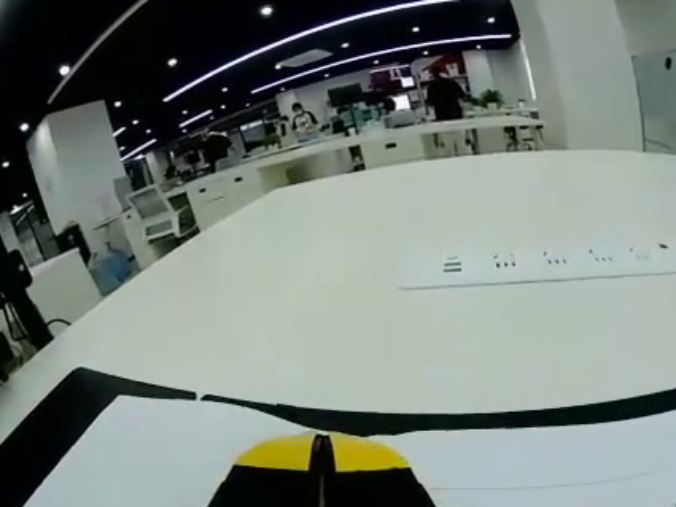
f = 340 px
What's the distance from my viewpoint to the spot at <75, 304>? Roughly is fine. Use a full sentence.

Looking through the camera, the spot at <75, 304> is about 1.43 m away.

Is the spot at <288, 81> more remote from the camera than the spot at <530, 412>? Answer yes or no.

yes

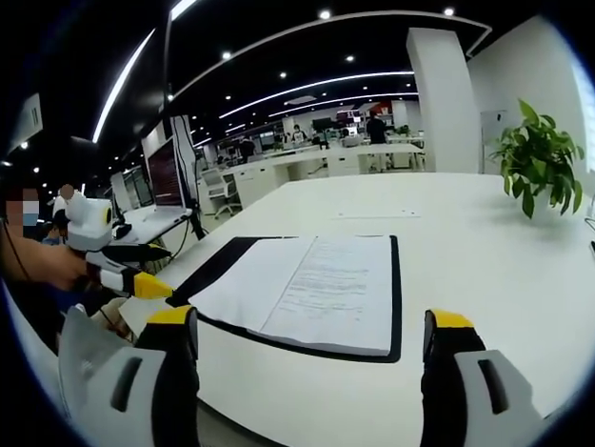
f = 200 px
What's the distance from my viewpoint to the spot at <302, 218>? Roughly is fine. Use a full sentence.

Looking through the camera, the spot at <302, 218> is about 0.66 m away.

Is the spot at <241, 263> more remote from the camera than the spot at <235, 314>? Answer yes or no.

yes

